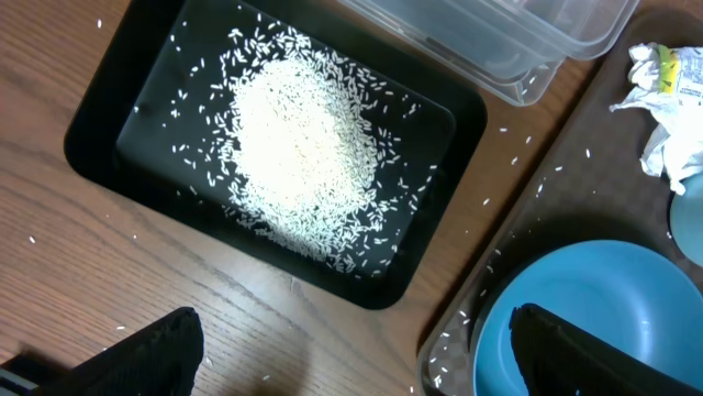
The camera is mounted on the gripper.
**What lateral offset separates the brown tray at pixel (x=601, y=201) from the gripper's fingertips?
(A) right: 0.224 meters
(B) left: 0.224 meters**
A

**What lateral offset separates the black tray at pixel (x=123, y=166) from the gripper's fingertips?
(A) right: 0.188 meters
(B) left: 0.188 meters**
B

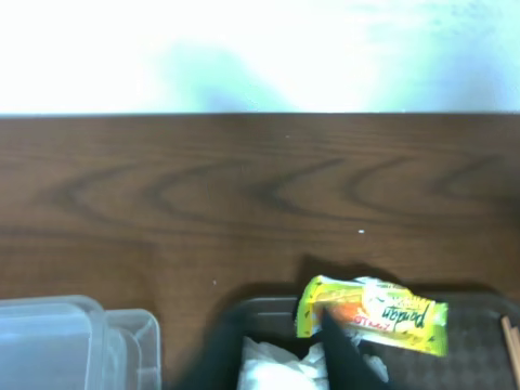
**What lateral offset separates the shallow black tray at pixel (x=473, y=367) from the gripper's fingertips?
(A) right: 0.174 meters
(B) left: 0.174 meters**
A

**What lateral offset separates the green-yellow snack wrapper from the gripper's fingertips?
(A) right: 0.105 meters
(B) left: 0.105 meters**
A

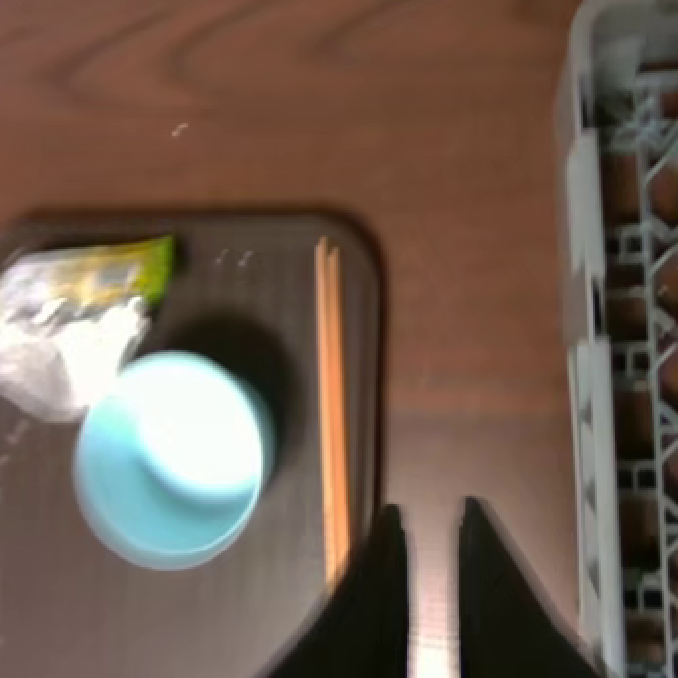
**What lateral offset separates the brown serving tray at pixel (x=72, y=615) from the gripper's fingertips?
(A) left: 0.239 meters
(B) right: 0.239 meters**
A

